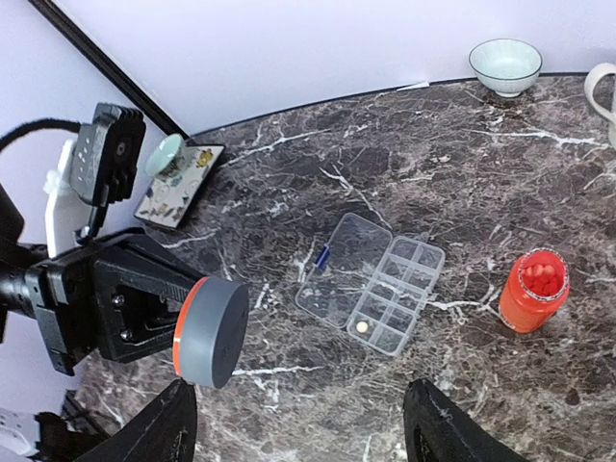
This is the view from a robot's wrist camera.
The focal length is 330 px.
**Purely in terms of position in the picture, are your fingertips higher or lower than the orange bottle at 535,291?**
Lower

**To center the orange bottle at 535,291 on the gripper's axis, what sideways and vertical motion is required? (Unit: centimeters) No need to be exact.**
Right: 18 centimeters and down: 4 centimeters

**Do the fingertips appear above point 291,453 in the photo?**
Yes

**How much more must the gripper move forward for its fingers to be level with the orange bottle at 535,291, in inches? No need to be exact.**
4 inches

